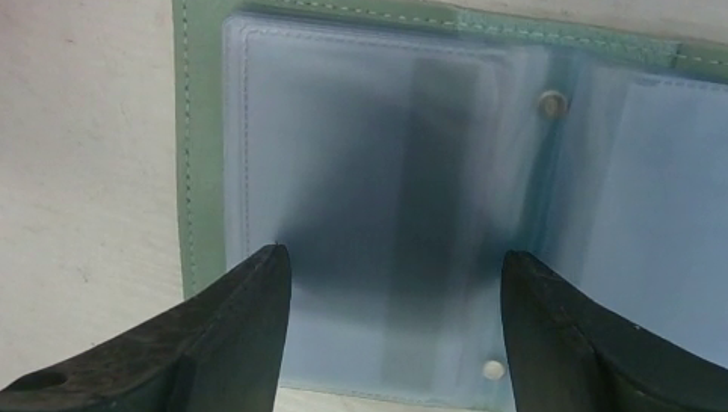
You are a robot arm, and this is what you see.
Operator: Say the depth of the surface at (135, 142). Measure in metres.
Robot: 0.160 m
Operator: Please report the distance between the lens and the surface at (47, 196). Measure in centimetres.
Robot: 17.3 cm
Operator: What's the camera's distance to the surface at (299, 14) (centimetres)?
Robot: 13.7 cm
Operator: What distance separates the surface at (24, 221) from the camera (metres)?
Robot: 0.178 m
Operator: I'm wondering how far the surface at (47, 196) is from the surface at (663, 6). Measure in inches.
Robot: 6.0 in
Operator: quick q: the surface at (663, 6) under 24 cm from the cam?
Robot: yes
